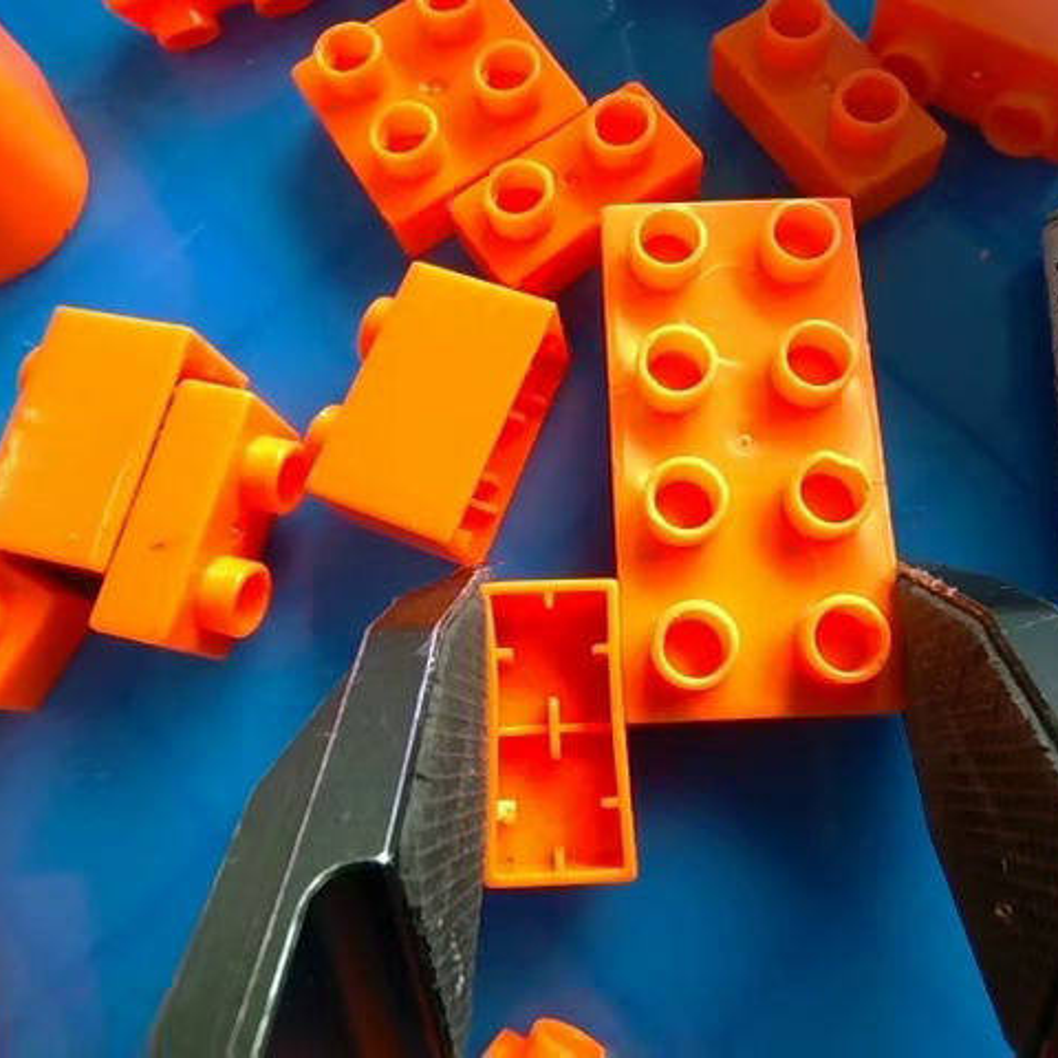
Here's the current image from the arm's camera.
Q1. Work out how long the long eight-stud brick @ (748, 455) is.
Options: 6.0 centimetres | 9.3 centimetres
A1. 6.0 centimetres

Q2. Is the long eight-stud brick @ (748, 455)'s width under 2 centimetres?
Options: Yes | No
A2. No

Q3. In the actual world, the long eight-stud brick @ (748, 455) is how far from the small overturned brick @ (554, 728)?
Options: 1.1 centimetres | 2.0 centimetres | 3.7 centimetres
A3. 3.7 centimetres

